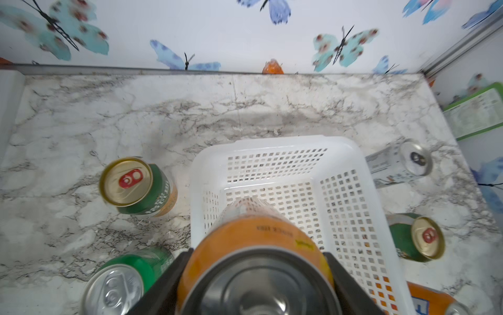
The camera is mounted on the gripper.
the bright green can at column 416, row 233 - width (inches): 2.9
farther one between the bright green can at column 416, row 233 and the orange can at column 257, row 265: bright green can
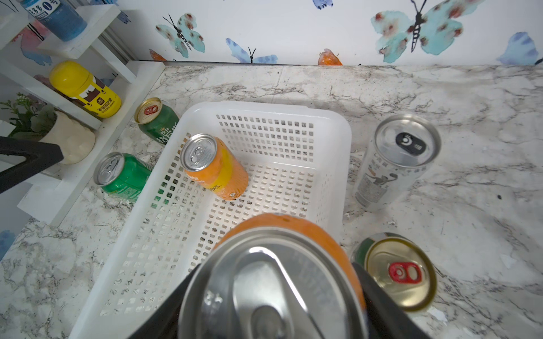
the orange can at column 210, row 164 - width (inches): 2.3
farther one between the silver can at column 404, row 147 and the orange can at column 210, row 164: orange can
